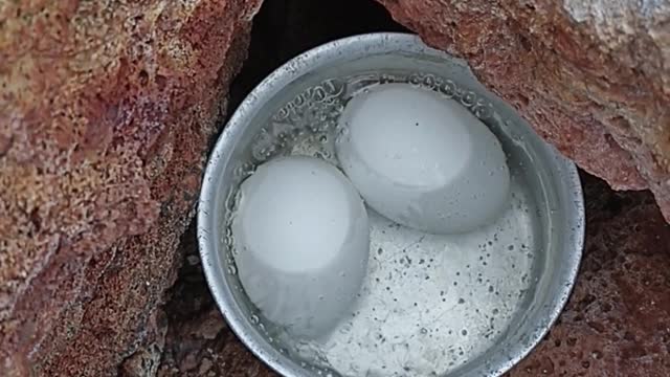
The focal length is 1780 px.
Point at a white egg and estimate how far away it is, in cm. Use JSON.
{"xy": [302, 244], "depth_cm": 53.2}
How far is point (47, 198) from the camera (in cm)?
43.4
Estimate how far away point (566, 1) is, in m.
0.448
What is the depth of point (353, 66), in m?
0.567
